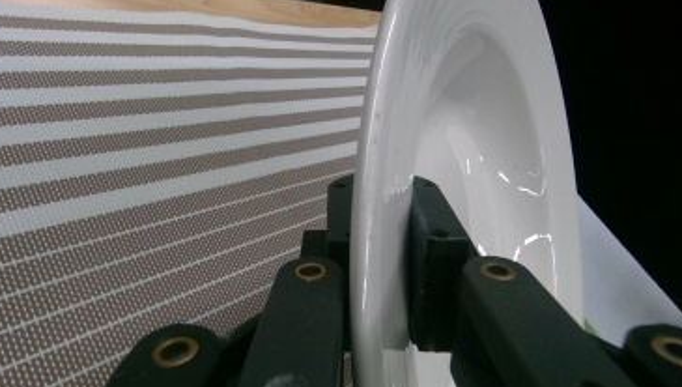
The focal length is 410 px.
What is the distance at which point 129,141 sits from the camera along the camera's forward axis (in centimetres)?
21.4

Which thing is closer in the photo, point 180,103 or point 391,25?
point 391,25

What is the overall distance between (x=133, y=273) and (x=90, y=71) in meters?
0.125

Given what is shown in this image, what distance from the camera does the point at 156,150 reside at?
0.718ft

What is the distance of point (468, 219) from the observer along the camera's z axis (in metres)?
0.182

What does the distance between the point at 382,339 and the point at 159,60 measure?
250 millimetres

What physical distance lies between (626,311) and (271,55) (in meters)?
0.409

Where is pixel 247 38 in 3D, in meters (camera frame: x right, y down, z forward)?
(-0.074, -0.124, 0.324)

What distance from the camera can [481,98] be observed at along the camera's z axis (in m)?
0.176

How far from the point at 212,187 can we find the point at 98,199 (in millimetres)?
57

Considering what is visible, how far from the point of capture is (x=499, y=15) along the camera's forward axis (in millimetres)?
159

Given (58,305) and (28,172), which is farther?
(28,172)

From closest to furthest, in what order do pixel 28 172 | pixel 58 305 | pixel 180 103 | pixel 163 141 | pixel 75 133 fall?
pixel 58 305, pixel 28 172, pixel 75 133, pixel 163 141, pixel 180 103

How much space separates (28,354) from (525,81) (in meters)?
0.224

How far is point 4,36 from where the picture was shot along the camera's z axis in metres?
0.211

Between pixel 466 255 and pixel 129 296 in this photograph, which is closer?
pixel 466 255

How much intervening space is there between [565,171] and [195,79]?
0.740 feet

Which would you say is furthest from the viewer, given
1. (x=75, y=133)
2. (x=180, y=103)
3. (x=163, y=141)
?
(x=180, y=103)

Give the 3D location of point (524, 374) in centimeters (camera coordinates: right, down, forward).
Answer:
(2.3, 2.3, 5.1)

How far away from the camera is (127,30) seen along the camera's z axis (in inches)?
10.24

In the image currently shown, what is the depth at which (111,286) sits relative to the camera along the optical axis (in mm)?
168

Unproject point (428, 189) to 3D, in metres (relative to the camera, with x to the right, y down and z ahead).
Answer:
(0.021, -0.001, 0.100)

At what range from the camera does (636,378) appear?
57 millimetres
